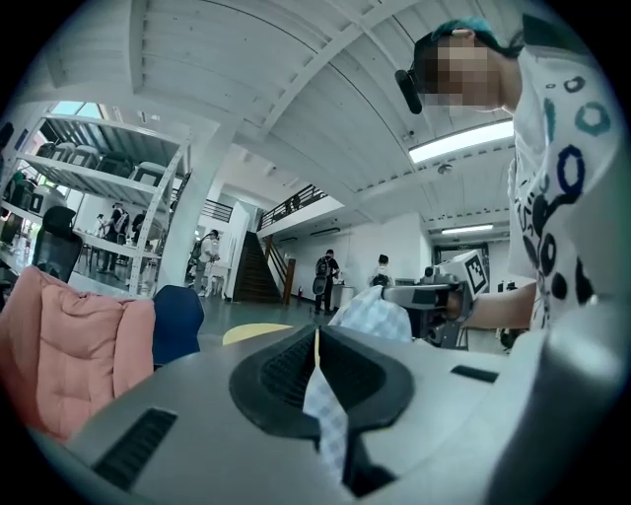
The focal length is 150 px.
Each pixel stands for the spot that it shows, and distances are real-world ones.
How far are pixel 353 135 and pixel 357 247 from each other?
9.335 feet

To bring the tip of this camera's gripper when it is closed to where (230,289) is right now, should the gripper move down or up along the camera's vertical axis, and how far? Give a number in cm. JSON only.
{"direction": "down", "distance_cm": 80.5}

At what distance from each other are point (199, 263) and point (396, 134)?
4486 mm

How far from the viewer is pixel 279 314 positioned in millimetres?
2826

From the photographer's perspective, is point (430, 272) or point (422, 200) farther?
point (422, 200)

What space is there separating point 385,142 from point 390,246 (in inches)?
91.43

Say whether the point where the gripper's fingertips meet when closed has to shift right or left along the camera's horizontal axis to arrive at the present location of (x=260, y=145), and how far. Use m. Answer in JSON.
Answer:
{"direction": "left", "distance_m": 0.721}

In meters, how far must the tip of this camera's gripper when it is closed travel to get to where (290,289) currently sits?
3.991

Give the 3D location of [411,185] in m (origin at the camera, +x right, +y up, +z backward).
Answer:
(1.577, 1.069, -2.072)

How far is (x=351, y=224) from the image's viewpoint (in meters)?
4.324

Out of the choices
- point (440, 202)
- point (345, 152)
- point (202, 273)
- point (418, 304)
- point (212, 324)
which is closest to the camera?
point (418, 304)

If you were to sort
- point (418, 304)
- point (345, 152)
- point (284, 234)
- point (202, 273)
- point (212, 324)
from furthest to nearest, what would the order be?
point (284, 234) → point (202, 273) → point (345, 152) → point (212, 324) → point (418, 304)

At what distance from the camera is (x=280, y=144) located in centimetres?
181.7

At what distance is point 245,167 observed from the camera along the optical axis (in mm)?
6672

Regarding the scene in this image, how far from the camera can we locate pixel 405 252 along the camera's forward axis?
3.009m

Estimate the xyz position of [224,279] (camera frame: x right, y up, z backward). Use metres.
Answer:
(-2.096, -0.654, -3.132)

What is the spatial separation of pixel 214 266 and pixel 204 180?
242.0 centimetres

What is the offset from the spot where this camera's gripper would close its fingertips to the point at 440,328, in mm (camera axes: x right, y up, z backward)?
(189, -69, -68)

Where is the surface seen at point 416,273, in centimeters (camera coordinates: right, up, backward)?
(211.5, -46.3, -274.2)

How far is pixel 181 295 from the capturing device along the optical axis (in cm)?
92.9

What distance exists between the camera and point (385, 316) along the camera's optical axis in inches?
6.02

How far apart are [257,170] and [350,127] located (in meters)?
7.125

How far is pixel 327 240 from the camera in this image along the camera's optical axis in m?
4.901

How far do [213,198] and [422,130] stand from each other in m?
7.633

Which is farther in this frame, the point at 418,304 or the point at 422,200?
the point at 422,200

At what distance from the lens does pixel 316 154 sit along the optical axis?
6.650ft
